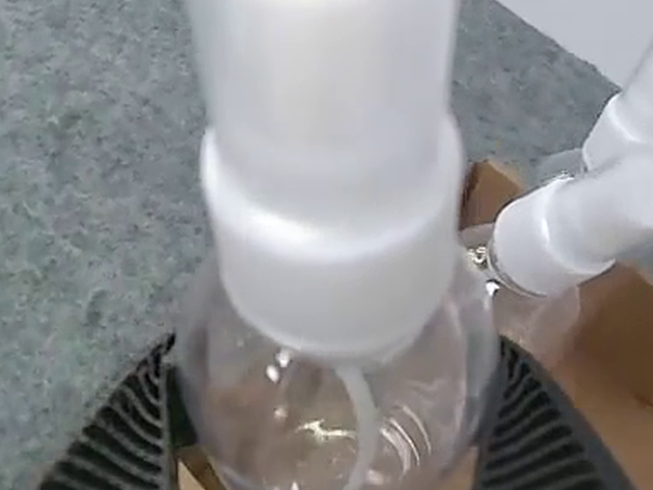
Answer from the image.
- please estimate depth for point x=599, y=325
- approximately 10.9 in
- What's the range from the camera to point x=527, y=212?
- approximately 6.4 in
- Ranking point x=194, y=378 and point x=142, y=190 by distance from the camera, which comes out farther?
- point x=142, y=190
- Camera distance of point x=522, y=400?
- approximately 4.1 in
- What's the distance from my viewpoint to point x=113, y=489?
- approximately 3.3 in
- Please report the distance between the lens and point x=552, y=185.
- approximately 6.2 in
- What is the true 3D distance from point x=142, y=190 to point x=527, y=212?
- approximately 7.0 in
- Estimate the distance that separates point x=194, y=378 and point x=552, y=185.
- approximately 3.5 in
